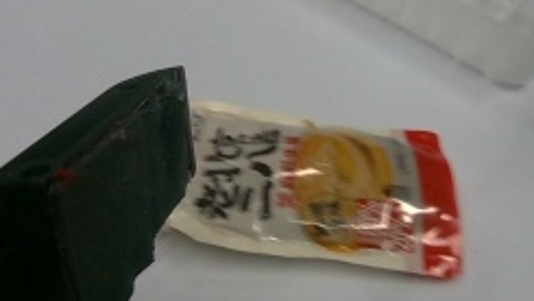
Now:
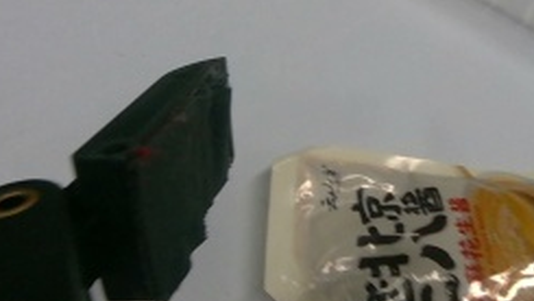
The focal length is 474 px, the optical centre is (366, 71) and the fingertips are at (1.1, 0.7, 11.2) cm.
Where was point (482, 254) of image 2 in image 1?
[297, 169]
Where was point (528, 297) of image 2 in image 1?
[325, 198]
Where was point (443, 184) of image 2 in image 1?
[287, 129]
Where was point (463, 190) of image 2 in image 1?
[301, 133]
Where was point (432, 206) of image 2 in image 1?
[269, 140]
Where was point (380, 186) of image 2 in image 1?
[237, 128]
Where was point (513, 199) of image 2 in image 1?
[338, 140]
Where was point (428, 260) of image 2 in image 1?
[254, 172]
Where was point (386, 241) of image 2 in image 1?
[226, 158]
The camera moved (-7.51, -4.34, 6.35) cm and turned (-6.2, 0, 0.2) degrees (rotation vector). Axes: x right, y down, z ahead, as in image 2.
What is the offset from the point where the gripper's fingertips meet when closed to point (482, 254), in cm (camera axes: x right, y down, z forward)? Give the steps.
Same point in image 1: (297, 169)
Lens distortion: small
Corrected for the turn = (297, 169) rotated by (6.2, 0, -0.2) degrees = (298, 117)
Disparity in x = 298 − 482 = -184 px
Pixels from centre = 298 − 366 = -68 px
Depth = (focal length × move right − pixels from centre × move ahead) ÷ disparity = (474 × (-7.51) − (-68) × 6.35) ÷ (-184) = (-3559.74 − (-431.8)) ÷ (-184) = -3127.94 ÷ (-184) = 17.0 cm
Right of the camera = (x − centre x) × depth ÷ focal length = (482 − 366) × 17.0 ÷ 474 = 4.2 cm
Down from the camera = (y − centre y) × depth ÷ focal length = (254 − 71) × 17.0 ÷ 474 = 6.6 cm
Offset = (right, down, depth) − fingertips = (4.2, 6.6, 17.0) − (1.1, 0.7, 11.2) = (3.1, 5.9, 5.8) cm
Between the fingers? no
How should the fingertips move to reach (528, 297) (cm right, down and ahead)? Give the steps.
Same point in image 1: (325, 198)
Lens distortion: small
Corrected for the turn = (325, 198) rotated by (6.2, 0, -0.2) degrees = (326, 145)
Disparity in x = 326 − 528 = -202 px
Pixels from centre = 326 − 366 = -40 px
Depth = (focal length × move right − pixels from centre × move ahead) ÷ disparity = (474 × (-7.51) − (-40) × 6.35) ÷ (-202) = (-3559.74 − (-254)) ÷ (-202) = -3305.74 ÷ (-202) = 16.4 cm
Right of the camera = (x − centre x) × depth ÷ focal length = (528 − 366) × 16.4 ÷ 474 = 5.6 cm
Down from the camera = (y − centre y) × depth ÷ focal length = (297 − 71) × 16.4 ÷ 474 = 7.8 cm
Offset = (right, down, depth) − fingertips = (5.6, 7.8, 16.4) − (1.1, 0.7, 11.2) = (4.5, 7.1, 5.2) cm
Between the fingers? no
